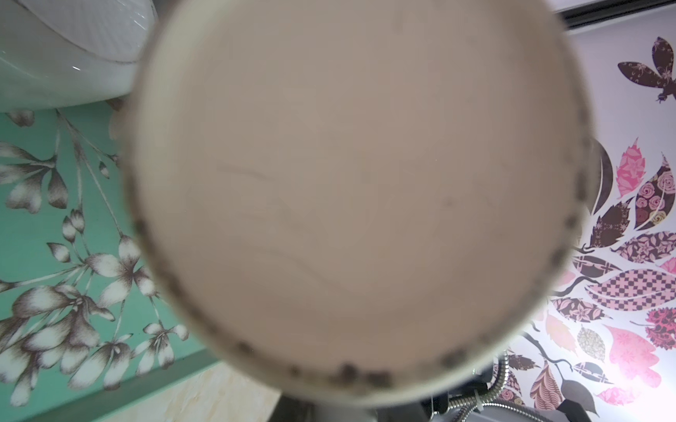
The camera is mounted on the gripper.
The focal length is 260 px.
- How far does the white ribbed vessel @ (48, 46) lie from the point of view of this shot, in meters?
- Around 0.106 meters.
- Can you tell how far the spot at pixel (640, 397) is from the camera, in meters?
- It's roughly 0.565 meters from the lens.
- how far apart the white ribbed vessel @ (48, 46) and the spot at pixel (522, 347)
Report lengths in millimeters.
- It's about 866 millimeters.
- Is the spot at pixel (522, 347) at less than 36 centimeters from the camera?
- Nope
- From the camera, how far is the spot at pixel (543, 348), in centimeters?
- It's 62.1 centimeters away.
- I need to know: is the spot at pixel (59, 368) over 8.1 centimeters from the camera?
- Yep
